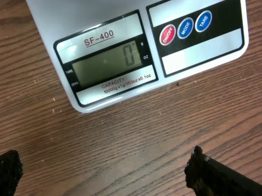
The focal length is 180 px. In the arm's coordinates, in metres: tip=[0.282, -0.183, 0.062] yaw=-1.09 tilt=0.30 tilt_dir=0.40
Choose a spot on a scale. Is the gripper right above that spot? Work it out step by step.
Scale: pixel (113, 60)
Going straight down, the gripper lands at: (105, 123)
Error right in the image: about 0.005 m
Error up in the image: about 0.056 m
Image right, in the arm's axes = (cos(yaw), sin(yaw)) = (cos(-1.09), sin(-1.09)) = (0.462, -0.887)
Image up, in the arm's axes = (-sin(yaw), cos(yaw)) = (0.887, 0.462)
Move = error right * image right + error up * image up = 0.005 * (0.462, -0.887) + 0.056 * (0.887, 0.462) = (0.052, 0.021) m
Target = tip + move = (0.282, -0.183) + (0.052, 0.021) = (0.334, -0.162) m
Distance to move = sqrt(0.052^2 + 0.021^2) = 0.056 m
Lined up (within 0.02 m)? 0.056 >= 0.02, so no
